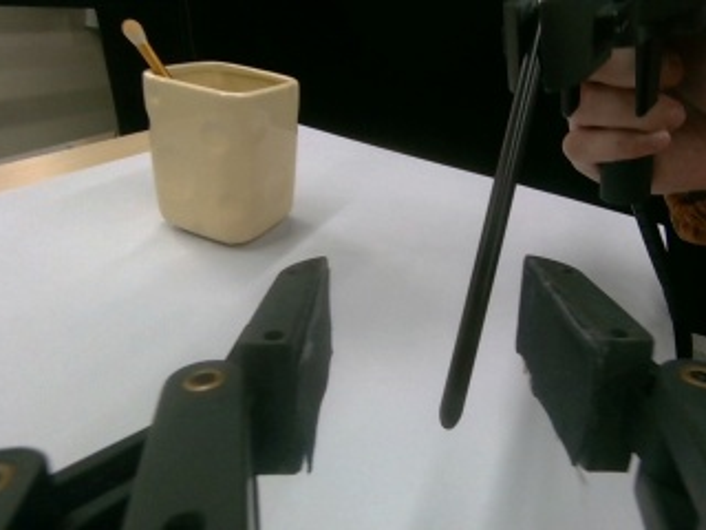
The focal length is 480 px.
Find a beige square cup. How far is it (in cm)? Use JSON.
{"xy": [223, 151], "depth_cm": 30.4}
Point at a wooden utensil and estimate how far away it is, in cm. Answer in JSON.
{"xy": [144, 43], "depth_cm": 29.6}
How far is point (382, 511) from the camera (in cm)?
19.2
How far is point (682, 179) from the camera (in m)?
0.26
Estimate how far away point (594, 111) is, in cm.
21.5
